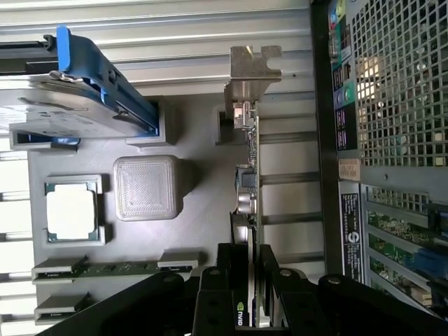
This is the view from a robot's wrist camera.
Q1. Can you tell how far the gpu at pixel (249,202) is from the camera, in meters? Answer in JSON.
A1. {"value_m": 0.147}

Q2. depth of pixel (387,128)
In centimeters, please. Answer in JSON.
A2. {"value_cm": 17.3}

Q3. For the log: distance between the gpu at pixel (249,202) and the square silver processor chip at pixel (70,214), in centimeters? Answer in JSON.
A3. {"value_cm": 17.9}

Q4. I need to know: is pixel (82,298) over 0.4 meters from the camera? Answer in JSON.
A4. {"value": false}

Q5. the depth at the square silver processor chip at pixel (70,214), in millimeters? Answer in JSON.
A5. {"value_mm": 243}

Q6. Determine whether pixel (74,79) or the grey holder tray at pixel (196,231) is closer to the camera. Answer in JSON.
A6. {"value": "pixel (74,79)"}

